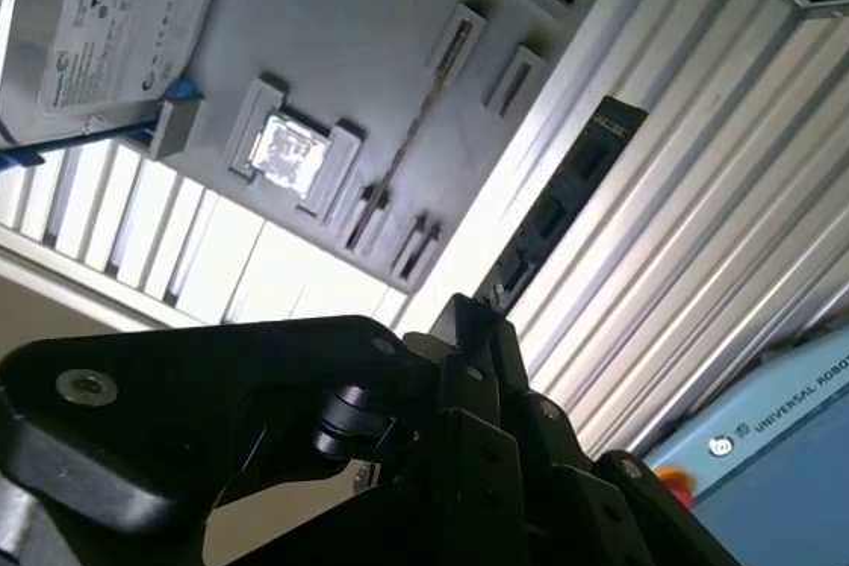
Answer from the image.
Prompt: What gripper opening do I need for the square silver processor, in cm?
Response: 3.7 cm

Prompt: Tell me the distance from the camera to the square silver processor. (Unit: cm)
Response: 33.1 cm

